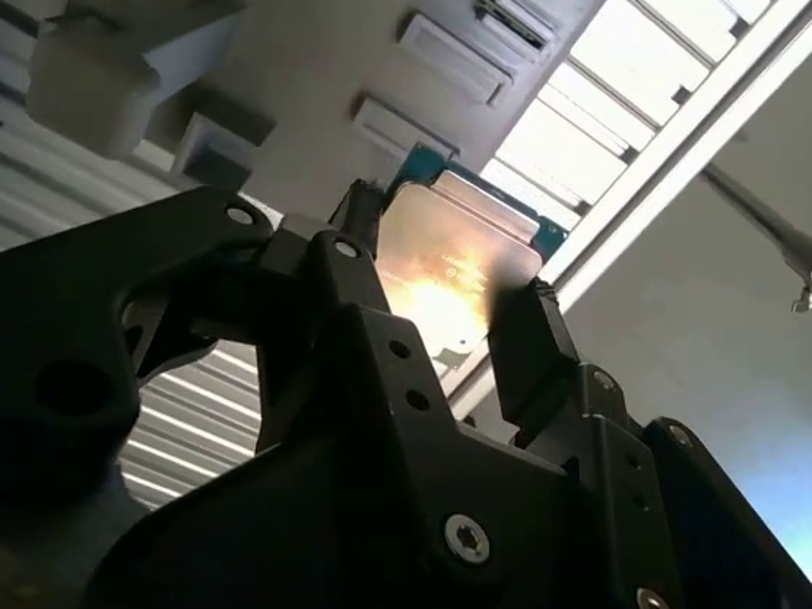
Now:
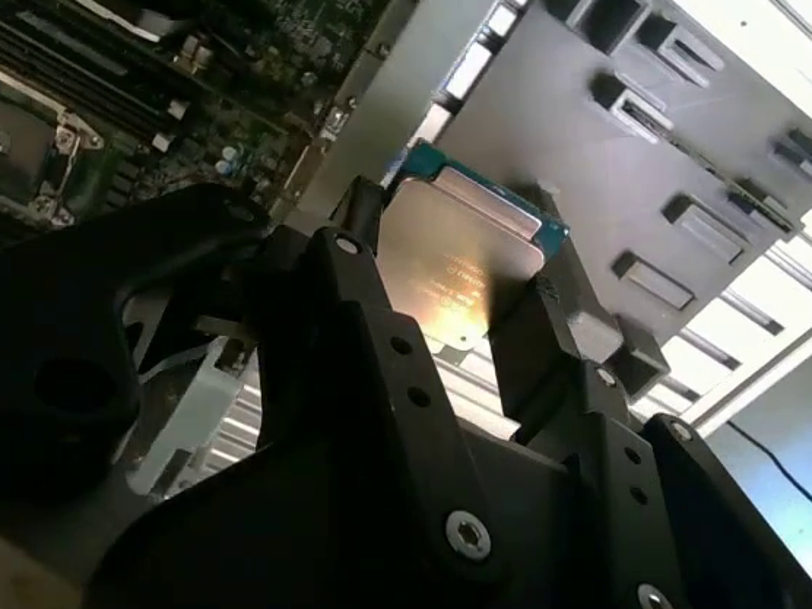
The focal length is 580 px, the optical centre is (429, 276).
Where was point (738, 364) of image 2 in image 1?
hidden
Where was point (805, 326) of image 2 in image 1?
[616, 203]
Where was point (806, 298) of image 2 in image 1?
[611, 165]
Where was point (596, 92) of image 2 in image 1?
out of view
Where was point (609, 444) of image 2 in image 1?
on the gripper
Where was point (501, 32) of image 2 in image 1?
out of view
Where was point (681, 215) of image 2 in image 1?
[407, 30]
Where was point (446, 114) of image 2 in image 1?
out of view
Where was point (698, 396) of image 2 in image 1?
hidden
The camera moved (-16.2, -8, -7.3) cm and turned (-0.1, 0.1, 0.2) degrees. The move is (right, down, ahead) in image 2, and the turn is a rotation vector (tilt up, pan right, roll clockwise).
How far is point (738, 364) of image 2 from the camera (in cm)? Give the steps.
In image 1: hidden, so can't triangulate
Estimated depth ≈ 43.4 cm
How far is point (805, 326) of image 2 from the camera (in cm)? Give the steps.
In image 1: (616, 203)
Lens distortion: small
With the camera's turn undone = (616, 203) rotated by (0.1, -0.1, -0.2) degrees = (615, 201)
Parallax in x = 615 − 805 = -190 px
Pixels from centre = 615 − 429 = 186 px
Depth = (focal length × move right − pixels from centre × move ahead) ÷ parallax = (580 × (-16.2) − 186 × (-7.3)) ÷ (-190) = (-9396 − (-1357.8)) ÷ (-190) = -8038.2 ÷ (-190) = 42.3 cm
